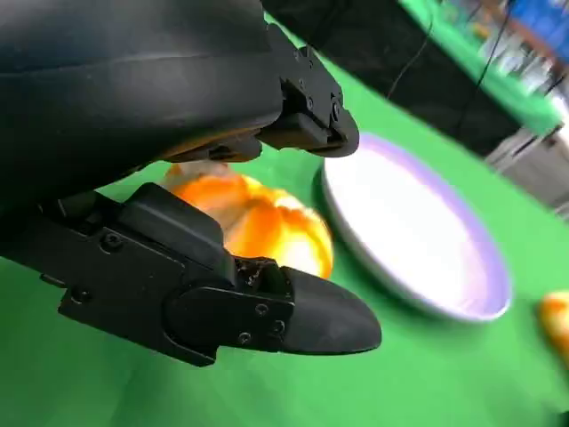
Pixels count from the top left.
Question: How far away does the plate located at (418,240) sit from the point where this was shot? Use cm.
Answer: 31.6 cm

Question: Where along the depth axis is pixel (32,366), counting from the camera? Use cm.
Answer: 12.4 cm

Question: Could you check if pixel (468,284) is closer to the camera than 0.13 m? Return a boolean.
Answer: false

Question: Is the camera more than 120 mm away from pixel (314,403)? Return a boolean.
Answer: true

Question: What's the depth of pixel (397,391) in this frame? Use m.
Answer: 0.200 m

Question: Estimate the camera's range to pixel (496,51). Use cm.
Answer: 88.1 cm

